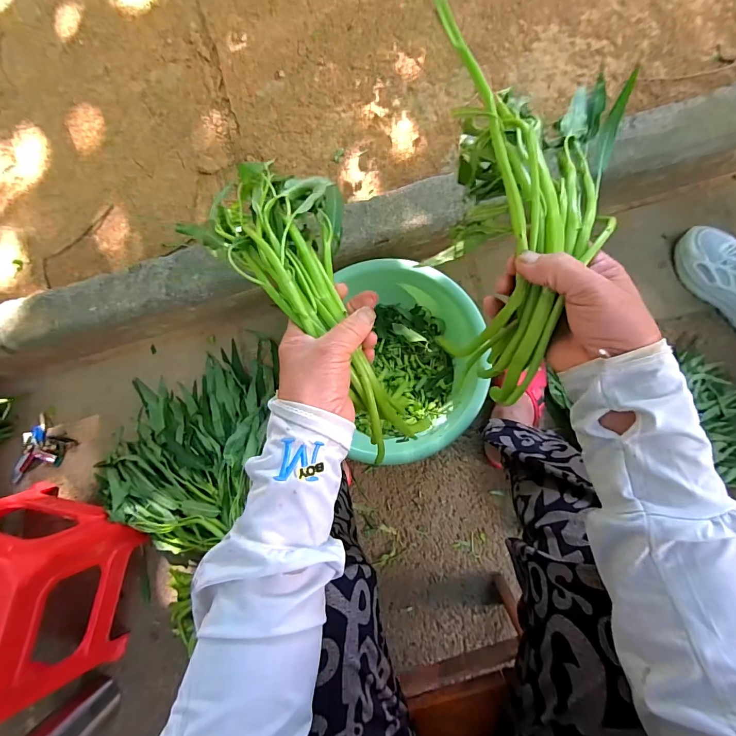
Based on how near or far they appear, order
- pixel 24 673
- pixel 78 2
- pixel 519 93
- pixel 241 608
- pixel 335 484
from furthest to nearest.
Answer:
pixel 78 2 > pixel 519 93 > pixel 24 673 > pixel 335 484 > pixel 241 608

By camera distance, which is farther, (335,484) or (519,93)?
(519,93)

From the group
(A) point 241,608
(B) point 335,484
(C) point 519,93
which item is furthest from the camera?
(C) point 519,93

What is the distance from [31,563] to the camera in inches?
20.94

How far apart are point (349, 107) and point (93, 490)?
3.042 ft

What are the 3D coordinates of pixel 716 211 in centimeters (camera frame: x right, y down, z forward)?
(68.3, -30.7, 74.1)

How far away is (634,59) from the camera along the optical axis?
0.713 meters

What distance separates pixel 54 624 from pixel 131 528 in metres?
0.241

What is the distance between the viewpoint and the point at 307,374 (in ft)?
0.876

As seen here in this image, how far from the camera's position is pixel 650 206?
737 millimetres

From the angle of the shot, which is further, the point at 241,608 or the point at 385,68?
the point at 385,68

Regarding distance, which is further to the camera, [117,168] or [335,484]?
[117,168]

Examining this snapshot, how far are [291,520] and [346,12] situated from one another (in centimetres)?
98.5

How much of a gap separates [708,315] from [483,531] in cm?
57.8

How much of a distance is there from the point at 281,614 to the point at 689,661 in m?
0.233

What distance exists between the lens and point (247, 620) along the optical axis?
226mm

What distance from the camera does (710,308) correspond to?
0.701 meters

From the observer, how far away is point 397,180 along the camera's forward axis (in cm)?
72.3

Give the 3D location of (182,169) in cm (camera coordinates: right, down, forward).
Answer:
(-37.3, -40.0, 76.1)

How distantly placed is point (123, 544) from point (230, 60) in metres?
0.969

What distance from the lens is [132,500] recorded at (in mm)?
707

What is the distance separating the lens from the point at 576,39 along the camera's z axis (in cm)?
72.8

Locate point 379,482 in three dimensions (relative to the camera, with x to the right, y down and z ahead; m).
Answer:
(0.022, 0.219, 0.724)
